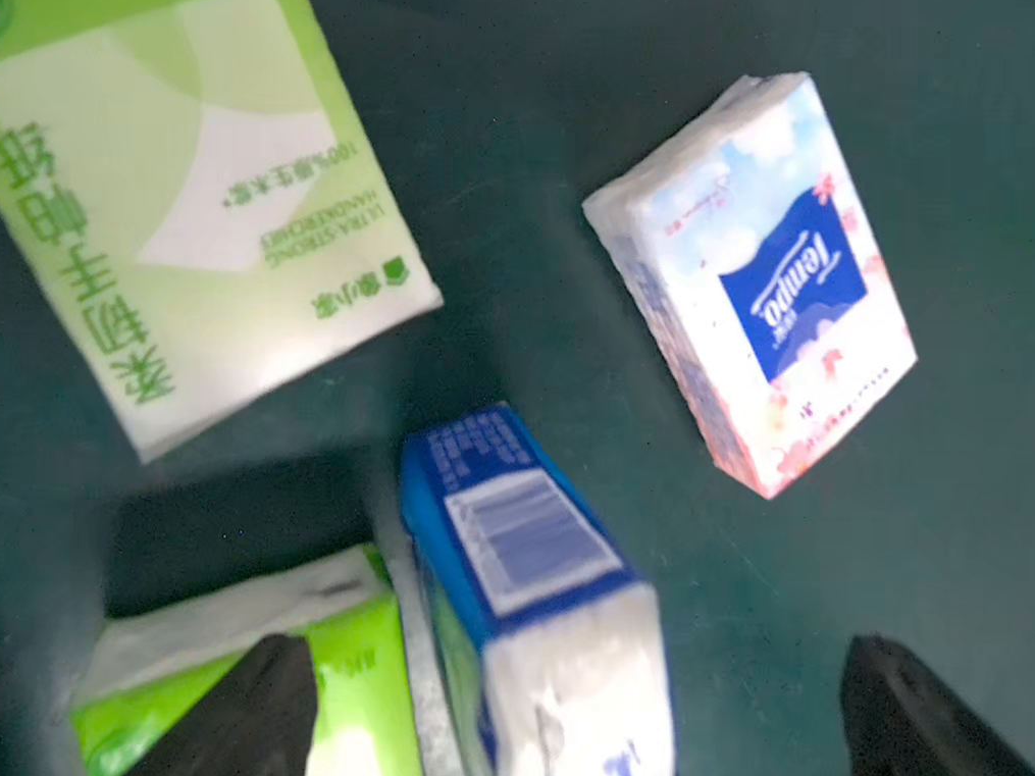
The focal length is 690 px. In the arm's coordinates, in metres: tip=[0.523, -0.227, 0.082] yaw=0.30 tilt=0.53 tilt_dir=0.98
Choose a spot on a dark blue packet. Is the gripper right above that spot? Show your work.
Dark blue packet: at (513, 536)
Going straight down, the gripper lands at: (583, 683)
Error right in the image ≈ -0.006 m
Error up in the image ≈ 0.018 m
Image right, in the arm's axes = (cos(yaw), sin(yaw)) = (cos(0.30), sin(0.30)) = (0.955, 0.296)
Image up, in the arm's axes = (-sin(yaw), cos(yaw)) = (-0.296, 0.955)
Move = error right * image right + error up * image up = -0.006 * (0.955, 0.296) + 0.018 * (-0.296, 0.955) = (-0.011, 0.015) m
New position = tip + move = (0.523, -0.227) + (-0.011, 0.015) = (0.512, -0.212) m
Length of the move = sqrt((-0.011)^2 + 0.015^2) = 0.019 m
Lined up (within 0.02 m)? 0.019 < 0.02, so yes
